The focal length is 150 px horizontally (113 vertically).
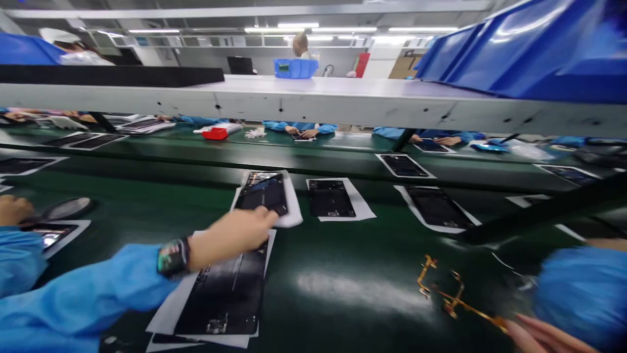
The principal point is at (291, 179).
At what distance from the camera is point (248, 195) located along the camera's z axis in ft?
1.486

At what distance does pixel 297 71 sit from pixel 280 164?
1.524ft

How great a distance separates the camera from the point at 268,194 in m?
0.409

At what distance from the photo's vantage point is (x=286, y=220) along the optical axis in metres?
0.285

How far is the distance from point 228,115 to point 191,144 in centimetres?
85.4

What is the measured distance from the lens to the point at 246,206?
0.392 meters

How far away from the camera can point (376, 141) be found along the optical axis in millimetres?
1125

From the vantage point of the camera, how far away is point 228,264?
382 millimetres

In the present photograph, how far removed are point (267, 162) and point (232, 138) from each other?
465 millimetres

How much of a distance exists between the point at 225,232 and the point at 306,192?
1.399 ft

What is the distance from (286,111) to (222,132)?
0.929 m

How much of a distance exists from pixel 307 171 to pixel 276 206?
0.422 meters

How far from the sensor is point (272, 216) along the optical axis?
0.892ft

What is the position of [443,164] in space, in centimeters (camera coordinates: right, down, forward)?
(81.4, -10.6, 81.4)

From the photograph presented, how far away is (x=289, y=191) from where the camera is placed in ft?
1.246

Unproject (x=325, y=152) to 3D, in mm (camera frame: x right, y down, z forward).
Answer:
(195, -204, 868)

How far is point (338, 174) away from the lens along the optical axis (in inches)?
28.26

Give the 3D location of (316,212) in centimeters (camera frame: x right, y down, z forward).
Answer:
(8.7, 15.4, 52.9)
